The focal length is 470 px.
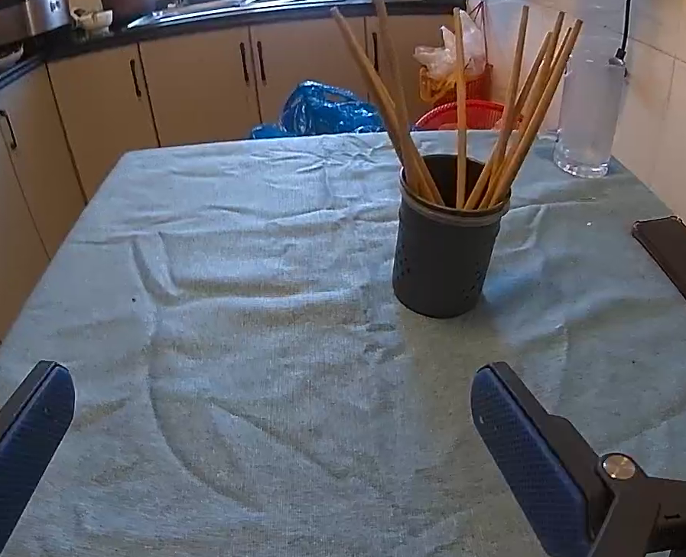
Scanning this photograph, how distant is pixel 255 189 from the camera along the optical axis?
0.520 metres

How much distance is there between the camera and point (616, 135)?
0.729m

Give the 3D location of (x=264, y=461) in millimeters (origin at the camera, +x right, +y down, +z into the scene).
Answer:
(-44, 111, 266)

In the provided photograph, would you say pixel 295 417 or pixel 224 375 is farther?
pixel 224 375

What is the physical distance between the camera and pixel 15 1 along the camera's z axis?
105.5 centimetres

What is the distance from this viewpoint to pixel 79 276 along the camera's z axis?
0.393 meters

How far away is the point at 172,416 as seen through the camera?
0.938 ft

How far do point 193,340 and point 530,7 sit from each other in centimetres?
106.1

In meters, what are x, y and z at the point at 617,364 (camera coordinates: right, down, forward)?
(0.213, 0.070, 0.314)

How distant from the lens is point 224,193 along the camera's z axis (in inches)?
20.08

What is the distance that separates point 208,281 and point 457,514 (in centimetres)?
27.3

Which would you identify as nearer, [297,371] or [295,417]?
[295,417]

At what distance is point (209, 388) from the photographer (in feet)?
1.007

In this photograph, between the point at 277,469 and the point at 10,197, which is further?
the point at 10,197

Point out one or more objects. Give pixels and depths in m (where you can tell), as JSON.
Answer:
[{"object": "glass mug", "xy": [590, 118]}, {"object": "cloth-covered table", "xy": [263, 332], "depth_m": 0.349}, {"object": "dark grey perforated holder", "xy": [445, 248], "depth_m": 0.319}]

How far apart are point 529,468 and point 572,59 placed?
0.547 m

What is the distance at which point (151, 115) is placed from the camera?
1.423 meters

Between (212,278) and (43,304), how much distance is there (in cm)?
16.0
